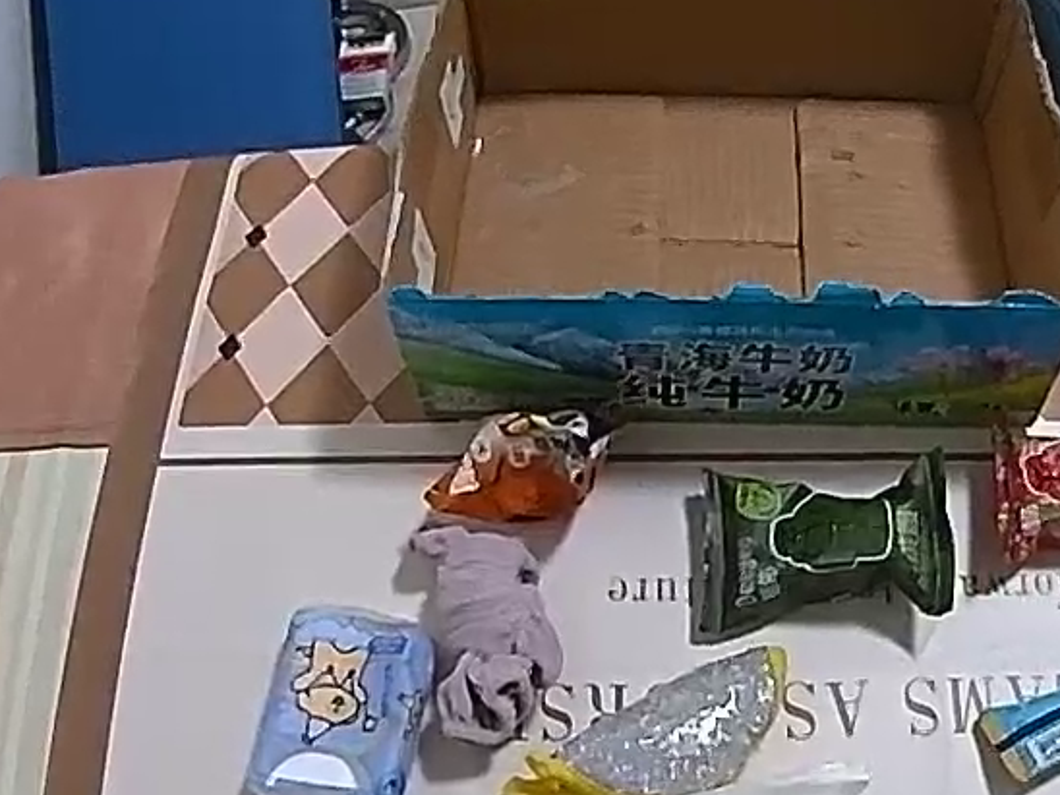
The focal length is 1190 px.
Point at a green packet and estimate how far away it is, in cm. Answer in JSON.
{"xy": [819, 544], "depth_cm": 56.5}
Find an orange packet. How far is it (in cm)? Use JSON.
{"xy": [515, 471], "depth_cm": 57.5}
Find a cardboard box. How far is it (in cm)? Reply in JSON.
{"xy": [747, 147], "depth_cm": 72.1}
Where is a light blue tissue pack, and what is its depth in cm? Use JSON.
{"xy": [341, 718], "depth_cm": 53.0}
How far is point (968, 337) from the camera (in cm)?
55.4
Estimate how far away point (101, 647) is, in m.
0.57
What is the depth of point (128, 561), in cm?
59.4
